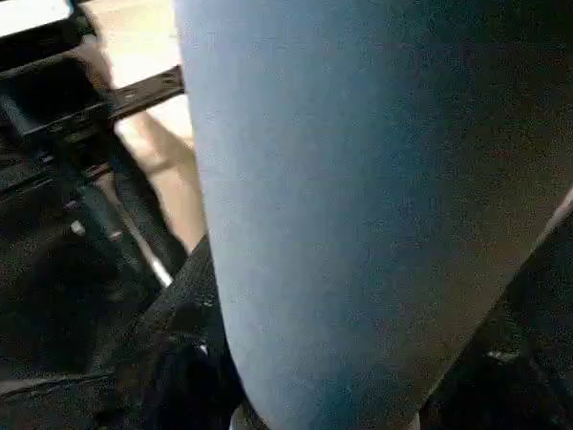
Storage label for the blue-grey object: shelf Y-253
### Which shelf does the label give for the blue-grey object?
The label gives shelf Y-253.

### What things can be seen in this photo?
A large smooth blue-grey object that narrows towards the bottom, dark material on both sides of it, and some black bars in front of a pale surface at the upper left.

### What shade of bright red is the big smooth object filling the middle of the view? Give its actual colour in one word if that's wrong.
Blue

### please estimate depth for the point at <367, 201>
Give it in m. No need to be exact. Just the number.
0.04

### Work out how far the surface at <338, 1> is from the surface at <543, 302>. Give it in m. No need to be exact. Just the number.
0.18

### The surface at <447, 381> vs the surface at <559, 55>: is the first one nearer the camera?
No.

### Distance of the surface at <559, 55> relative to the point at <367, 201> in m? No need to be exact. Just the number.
0.02

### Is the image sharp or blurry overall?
Somewhat blurry

